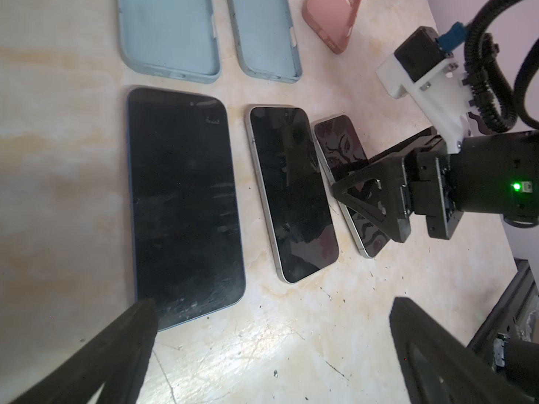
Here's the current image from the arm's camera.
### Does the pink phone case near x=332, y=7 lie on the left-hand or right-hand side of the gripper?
Right, as far as I can tell.

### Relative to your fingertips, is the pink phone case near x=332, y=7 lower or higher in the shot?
The pink phone case near x=332, y=7 is higher in the shot.

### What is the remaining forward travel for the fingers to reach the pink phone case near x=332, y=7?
348 millimetres ahead.

